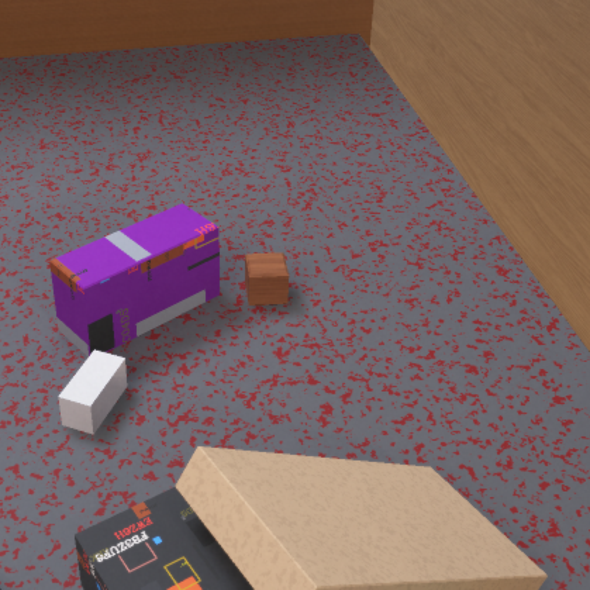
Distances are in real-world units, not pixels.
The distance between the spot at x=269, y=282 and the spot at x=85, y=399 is 13.3 centimeters.
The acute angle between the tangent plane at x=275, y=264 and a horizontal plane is 0 deg.
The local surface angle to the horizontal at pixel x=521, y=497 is 0 deg.
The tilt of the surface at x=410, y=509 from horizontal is 34 deg.
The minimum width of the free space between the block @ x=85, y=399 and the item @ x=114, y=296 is 1.4 centimeters.
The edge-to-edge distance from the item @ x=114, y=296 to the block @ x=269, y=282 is 1.6 centimeters.
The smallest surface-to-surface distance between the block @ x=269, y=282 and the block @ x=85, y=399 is 9.2 centimeters.
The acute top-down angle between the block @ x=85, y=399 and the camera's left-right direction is 72 deg.
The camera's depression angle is 37 deg.
